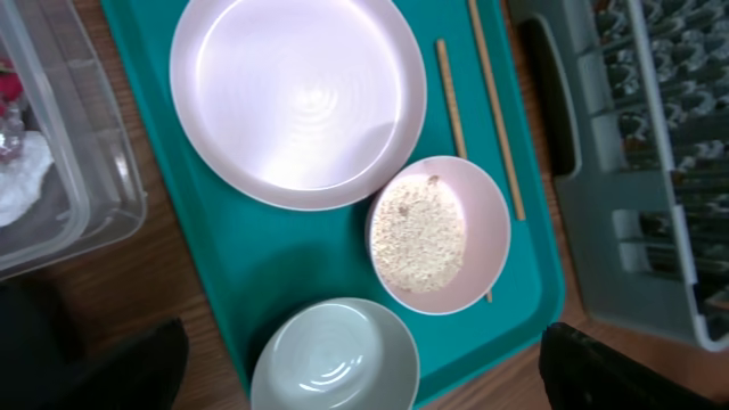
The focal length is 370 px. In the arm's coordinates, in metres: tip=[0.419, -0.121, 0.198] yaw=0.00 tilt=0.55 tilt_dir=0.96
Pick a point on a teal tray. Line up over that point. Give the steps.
Teal tray: pixel (277, 263)
Where the gripper would land: (277, 247)
Offset right in the picture ≈ 0.001 m
Offset up in the picture ≈ -0.013 m
Picture right, in the arm's axes = (cos(yaw), sin(yaw)) = (cos(0.00), sin(0.00)) = (1.000, 0.000)
Picture up, in the arm's axes = (-sin(yaw), cos(yaw)) = (0.000, 1.000)
Move = offset right * picture right + offset up * picture up = 0.001 * (1.000, 0.000) + (-0.013) * (0.000, 1.000) = (0.001, -0.013) m
Target = tip + move = (0.419, -0.121) + (0.001, -0.013) = (0.420, -0.134) m
Distance to move = sqrt(0.001^2 + (-0.013)^2) = 0.013 m
Lined up to begin with (within 0.02 m)? 0.013 < 0.02, so yes
